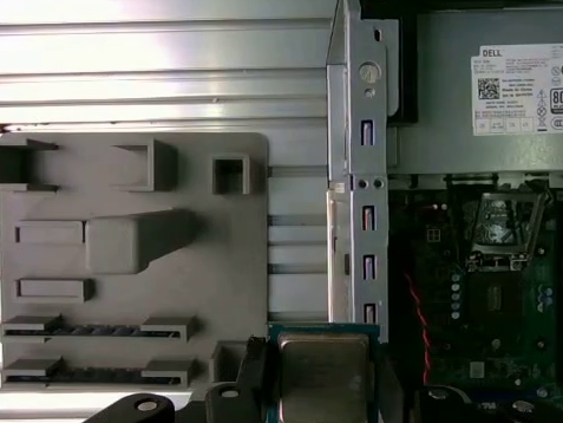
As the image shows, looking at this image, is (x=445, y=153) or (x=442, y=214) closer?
(x=445, y=153)

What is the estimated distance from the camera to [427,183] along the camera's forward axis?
367 mm

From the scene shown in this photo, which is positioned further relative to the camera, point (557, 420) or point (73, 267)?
point (73, 267)

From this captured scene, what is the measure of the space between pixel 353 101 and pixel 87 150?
258 millimetres

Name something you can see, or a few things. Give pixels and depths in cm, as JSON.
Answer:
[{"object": "held cpu", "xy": [323, 377], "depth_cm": 15.5}, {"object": "grey power supply box", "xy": [519, 143], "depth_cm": 21.8}]

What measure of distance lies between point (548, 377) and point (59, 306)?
1.310 feet

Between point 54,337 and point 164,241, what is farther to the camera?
point 54,337

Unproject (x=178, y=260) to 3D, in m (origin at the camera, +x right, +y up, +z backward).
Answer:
(-0.083, -0.040, -0.383)

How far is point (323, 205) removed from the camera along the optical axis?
1.248 ft

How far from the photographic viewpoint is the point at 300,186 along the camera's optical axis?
1.249 feet

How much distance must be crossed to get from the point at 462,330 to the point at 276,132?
0.216m

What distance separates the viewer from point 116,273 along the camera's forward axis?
245 mm

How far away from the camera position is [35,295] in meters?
0.383

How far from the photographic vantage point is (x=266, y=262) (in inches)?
14.99

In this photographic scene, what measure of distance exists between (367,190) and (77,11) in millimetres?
312

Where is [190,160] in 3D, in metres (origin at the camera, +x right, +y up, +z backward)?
(-0.073, 0.041, -0.380)

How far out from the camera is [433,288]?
0.362 metres

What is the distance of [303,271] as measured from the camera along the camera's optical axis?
38.3cm
